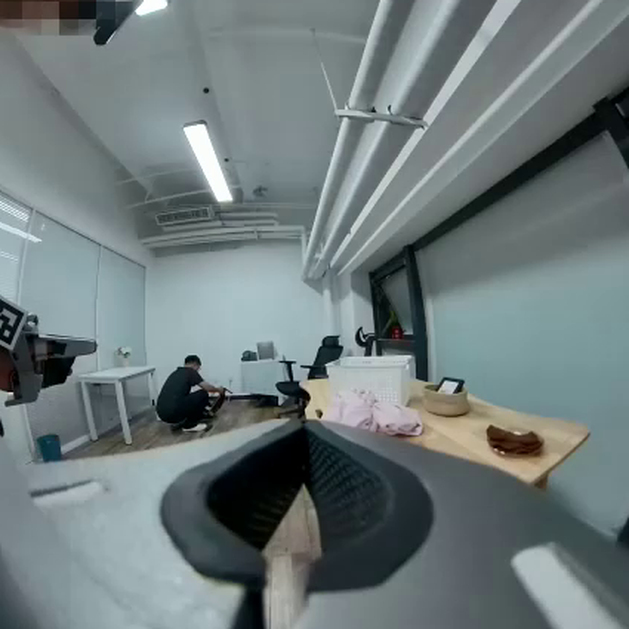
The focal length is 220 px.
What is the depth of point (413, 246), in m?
1.86
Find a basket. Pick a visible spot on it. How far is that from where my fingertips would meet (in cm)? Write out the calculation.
Where the fingertips would meet: at (290, 416), depth: about 10.7 cm
Basket: at (384, 375), depth: about 85.6 cm
Forward = object depth - fingertip depth = 85.6 - 10.7 = 74.9 cm
Right of the fingertips: about 32.9 cm
Down from the fingertips: about 20.6 cm
Total distance = sqrt(forward^2 + right^2 + down^2) = sqrt(74.9^2 + 32.9^2 + 20.6^2) = 84.4 cm
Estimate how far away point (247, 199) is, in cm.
338.2
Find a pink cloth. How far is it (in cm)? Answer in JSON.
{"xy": [357, 409], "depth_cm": 69.5}
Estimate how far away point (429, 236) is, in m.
1.60
